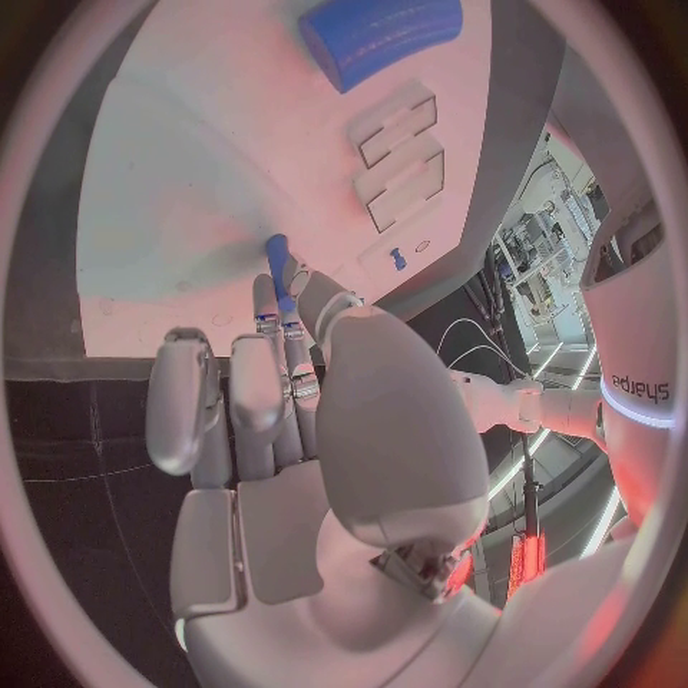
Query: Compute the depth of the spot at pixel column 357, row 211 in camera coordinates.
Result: 15.0 centimetres
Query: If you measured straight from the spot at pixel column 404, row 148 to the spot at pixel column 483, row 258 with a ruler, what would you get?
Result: 60.5 centimetres
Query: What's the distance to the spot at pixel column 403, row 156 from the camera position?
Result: 10.1 centimetres
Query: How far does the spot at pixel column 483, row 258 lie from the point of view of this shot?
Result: 50.1 centimetres
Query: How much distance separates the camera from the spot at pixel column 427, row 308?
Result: 70.8 centimetres
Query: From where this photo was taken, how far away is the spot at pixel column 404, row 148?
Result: 9.6 centimetres
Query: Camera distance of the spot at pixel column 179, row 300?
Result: 13.6 centimetres
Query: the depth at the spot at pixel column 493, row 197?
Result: 20.1 centimetres
